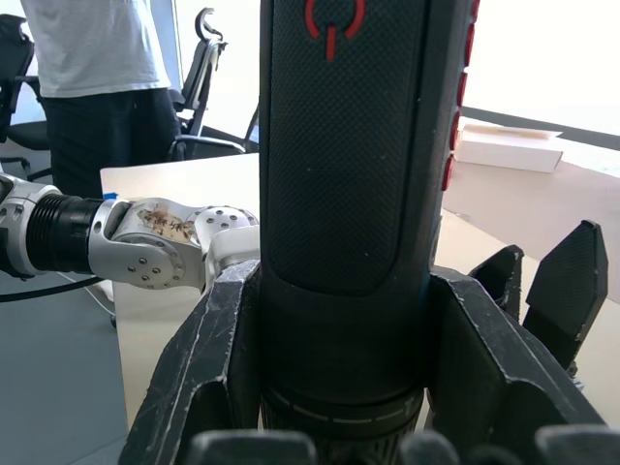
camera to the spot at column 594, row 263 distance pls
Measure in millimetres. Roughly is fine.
The spot at column 594, row 263 lies at roughly 156 millimeters from the camera.

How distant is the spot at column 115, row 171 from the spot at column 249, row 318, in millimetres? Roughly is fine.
Measured point to point, the spot at column 249, row 318 and the spot at column 115, row 171 are 606 millimeters apart.

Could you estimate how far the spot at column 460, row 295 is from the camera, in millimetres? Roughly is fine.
The spot at column 460, row 295 has a depth from the camera of 71 millimeters.

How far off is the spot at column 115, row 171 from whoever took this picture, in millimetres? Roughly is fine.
The spot at column 115, row 171 lies at roughly 593 millimeters from the camera.

